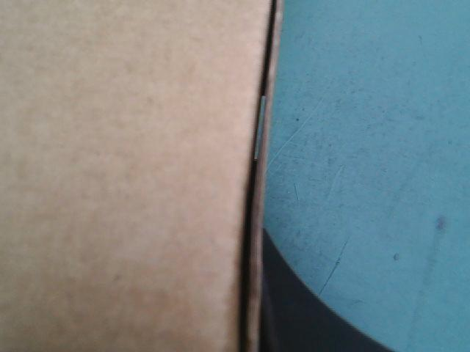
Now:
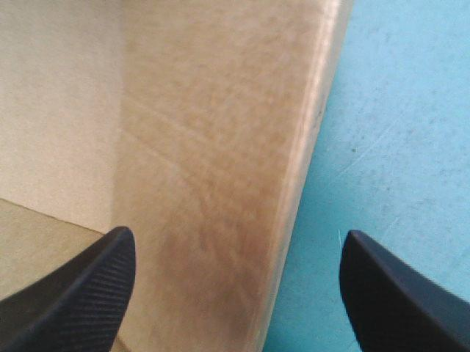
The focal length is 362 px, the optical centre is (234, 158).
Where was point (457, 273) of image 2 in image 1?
[398, 205]
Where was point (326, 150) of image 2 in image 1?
[276, 122]
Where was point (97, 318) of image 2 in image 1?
on the gripper
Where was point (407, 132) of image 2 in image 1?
[336, 101]
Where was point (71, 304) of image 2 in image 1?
on the gripper
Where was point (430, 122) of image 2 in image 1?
[351, 91]
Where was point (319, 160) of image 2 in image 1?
[271, 131]
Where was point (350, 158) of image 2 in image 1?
[296, 126]
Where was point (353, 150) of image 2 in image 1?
[297, 119]
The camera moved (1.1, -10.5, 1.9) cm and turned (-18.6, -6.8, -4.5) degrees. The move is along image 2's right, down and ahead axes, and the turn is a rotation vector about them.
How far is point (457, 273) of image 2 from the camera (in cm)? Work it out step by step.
In image 1: (398, 205)
Lens distortion: small
Without the rotation = (398, 205) rotated by (18.6, 6.8, 4.5) degrees = (454, 101)
Parallax in y = 101 - 273 = -172 px
Pixels from centre = 101 - 158 = -57 px
Depth = (focal length × move down - pixels from centre × move ahead) / parallax = (362 × (-10.5) - (-57) × 1.9) / (-172) = (-3801 - (-108.3)) / (-172) = -3692.7 / (-172) = 21.5 cm
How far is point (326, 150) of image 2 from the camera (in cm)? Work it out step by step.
In image 1: (276, 122)
Lens distortion: small
Without the rotation = (276, 122) rotated by (18.6, 6.8, 4.5) degrees = (335, -2)
Parallax in y = -2 - 150 = -152 px
Pixels from centre = -2 - 158 = -160 px
Depth = (focal length × move down - pixels from centre × move ahead) / parallax = (362 × (-10.5) - (-160) × 1.9) / (-152) = (-3801 - (-304)) / (-152) = -3497 / (-152) = 23.0 cm
